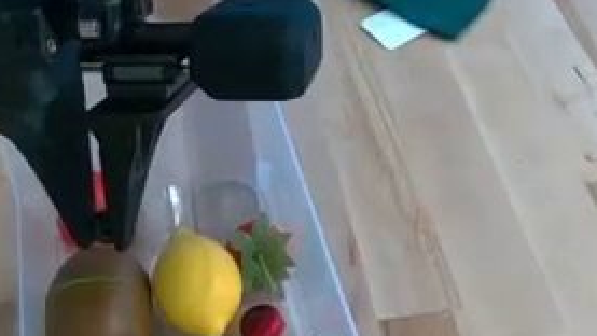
point <449, 184> observed depth: 428 millimeters.
point <464, 227> distance from lens: 406 millimeters.
point <330, 311>–point <238, 268> distance: 54 millimeters.
